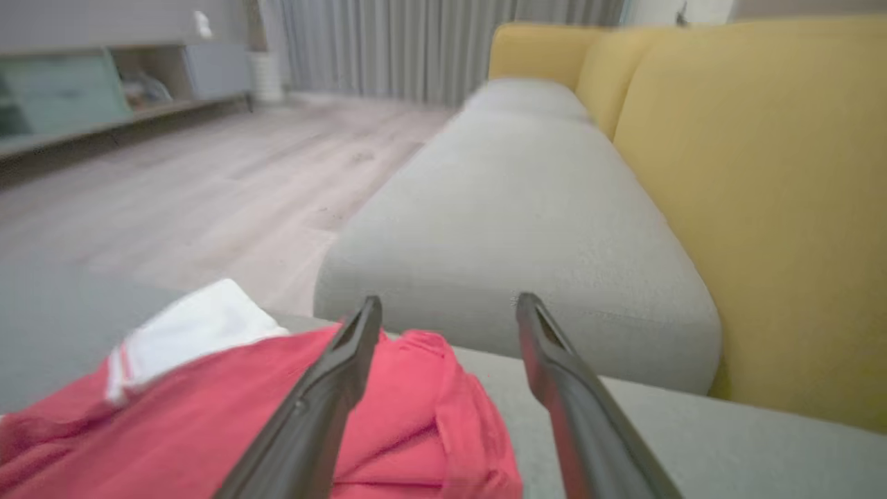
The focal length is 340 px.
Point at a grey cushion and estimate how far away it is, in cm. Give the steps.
Location: (515, 212)
Edge pixels: (367, 203), (694, 269)
Apparent span = sqrt((694 - 367)**2 + (269 - 203)**2) = 334 px
True span ~ 50.8 cm
Depth = focal length * true span / apparent span = 340 * 50.8 / 334 = 51.7 cm
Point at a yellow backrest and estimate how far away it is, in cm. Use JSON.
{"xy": [750, 141], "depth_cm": 49.2}
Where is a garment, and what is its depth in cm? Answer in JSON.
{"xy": [158, 445], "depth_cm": 17.8}
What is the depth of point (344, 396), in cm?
7.9
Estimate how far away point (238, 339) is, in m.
0.274
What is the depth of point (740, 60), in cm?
55.9
